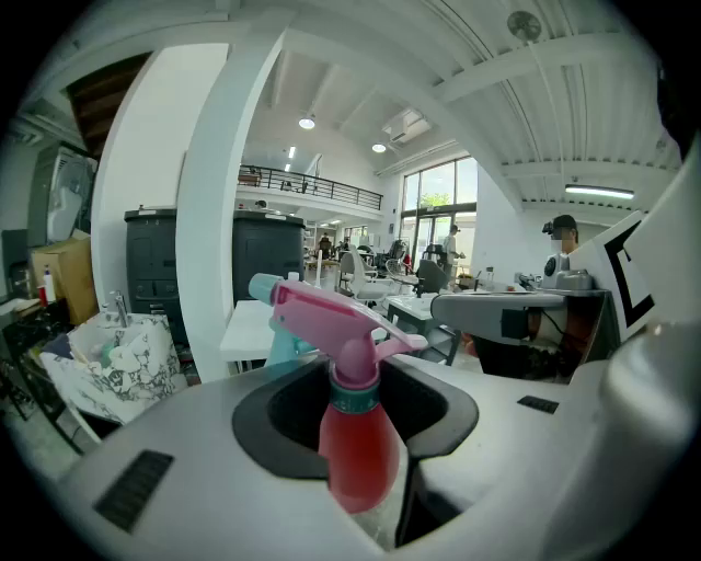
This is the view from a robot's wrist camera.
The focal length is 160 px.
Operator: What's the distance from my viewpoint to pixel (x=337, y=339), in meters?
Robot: 0.079 meters
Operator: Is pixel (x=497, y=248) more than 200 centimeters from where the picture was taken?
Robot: yes
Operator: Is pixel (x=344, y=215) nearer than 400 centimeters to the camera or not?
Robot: no
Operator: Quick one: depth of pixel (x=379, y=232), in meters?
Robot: 7.550 meters
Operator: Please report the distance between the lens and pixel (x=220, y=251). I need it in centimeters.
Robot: 60.3 centimeters
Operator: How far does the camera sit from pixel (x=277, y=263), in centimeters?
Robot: 105.1 centimeters
